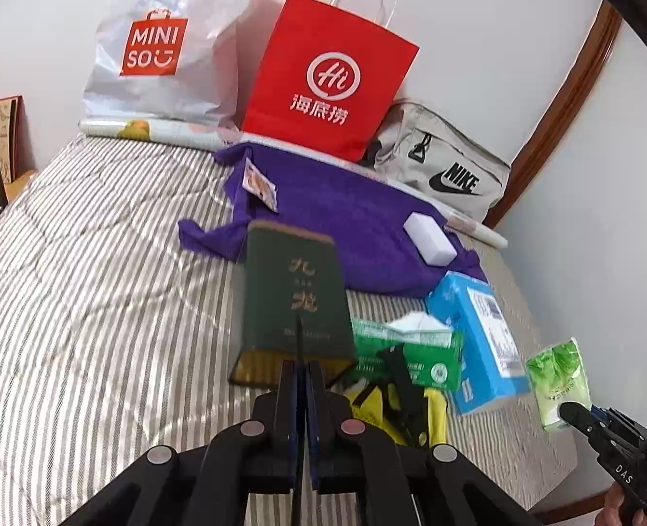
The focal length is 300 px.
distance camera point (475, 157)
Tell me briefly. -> The camera is separated from point (475, 157) by 547 millimeters.
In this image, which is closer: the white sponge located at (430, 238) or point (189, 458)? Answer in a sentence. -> For the white sponge located at (430, 238) versus point (189, 458), closer to the camera is point (189, 458).
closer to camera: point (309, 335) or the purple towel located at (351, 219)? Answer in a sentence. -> Between point (309, 335) and the purple towel located at (351, 219), the one more in the foreground is point (309, 335).
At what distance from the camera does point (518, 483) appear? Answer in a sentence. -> From the viewpoint of this photo, point (518, 483) is 228 millimeters away.
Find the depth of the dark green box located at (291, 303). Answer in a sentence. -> The dark green box located at (291, 303) sits 192 millimeters from the camera.
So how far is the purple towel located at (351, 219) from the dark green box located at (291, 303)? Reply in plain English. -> Straight-line distance, the purple towel located at (351, 219) to the dark green box located at (291, 303): 247 millimeters.
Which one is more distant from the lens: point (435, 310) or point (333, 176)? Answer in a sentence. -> Measured from the camera, the farther of point (435, 310) and point (333, 176) is point (333, 176).
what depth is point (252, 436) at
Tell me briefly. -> In camera coordinates, point (252, 436) has a depth of 63 millimeters.
